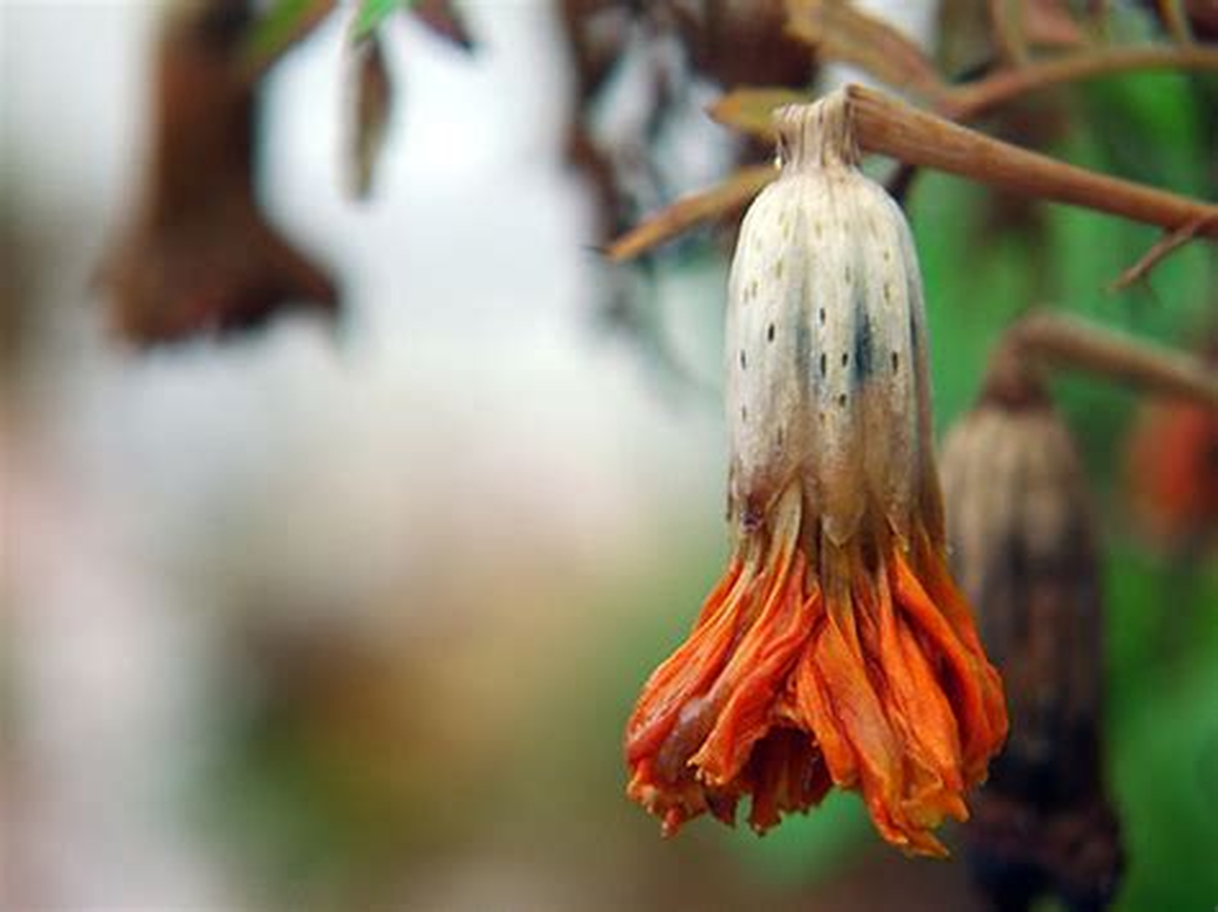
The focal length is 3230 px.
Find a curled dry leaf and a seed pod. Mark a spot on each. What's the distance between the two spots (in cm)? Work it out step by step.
Curled dry leaf: pixel (692, 211), depth ≈ 18.4 cm
Seed pod: pixel (823, 535), depth ≈ 16.8 cm
Gap in the image plane ≈ 1.9 cm
Depth gap = 18.4 - 16.8 = 1.6 cm
Distance = √(gap in the image plane² + depth gap²) = √(1.9² + 1.6²) = 2.5 cm
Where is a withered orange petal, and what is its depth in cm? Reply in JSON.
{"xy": [862, 723], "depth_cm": 16.0}
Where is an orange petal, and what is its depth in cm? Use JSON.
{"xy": [756, 676], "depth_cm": 16.2}
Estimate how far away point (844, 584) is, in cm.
16.8
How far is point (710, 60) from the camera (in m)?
0.215
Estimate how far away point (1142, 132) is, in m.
0.246
